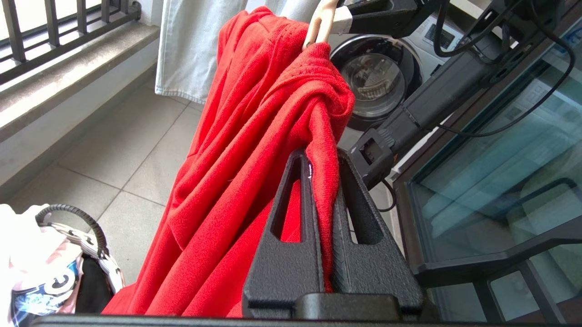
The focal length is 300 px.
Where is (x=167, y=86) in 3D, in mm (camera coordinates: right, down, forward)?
(-373, -240, 877)

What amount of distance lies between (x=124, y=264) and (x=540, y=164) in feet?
5.27

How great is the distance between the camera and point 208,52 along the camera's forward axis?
2.697 ft

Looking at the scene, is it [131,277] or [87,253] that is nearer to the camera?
[87,253]

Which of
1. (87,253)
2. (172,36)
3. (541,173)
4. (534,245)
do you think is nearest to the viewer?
(534,245)

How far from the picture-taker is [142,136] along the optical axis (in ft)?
4.08

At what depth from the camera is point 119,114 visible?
1.27 m

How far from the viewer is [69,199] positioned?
939 mm

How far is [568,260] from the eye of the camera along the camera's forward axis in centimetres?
102.1

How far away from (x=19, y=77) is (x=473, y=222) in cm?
180.7

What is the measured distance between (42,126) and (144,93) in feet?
1.96

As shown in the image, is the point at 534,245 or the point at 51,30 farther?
the point at 51,30

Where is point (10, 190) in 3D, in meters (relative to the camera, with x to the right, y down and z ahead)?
(-0.821, 0.068, 0.850)

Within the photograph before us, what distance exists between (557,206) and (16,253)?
1.64 meters

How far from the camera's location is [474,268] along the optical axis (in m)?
0.31

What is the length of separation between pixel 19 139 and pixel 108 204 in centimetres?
30.2

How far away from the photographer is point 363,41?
1.26m

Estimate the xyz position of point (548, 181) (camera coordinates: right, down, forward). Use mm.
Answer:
(1036, 59, 1189)

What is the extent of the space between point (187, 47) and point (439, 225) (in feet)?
4.64

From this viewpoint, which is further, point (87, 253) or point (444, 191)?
point (444, 191)

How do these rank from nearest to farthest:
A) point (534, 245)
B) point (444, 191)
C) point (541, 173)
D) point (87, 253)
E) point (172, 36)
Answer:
1. point (534, 245)
2. point (87, 253)
3. point (172, 36)
4. point (541, 173)
5. point (444, 191)

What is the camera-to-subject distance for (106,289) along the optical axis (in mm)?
560

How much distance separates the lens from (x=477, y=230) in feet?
4.51
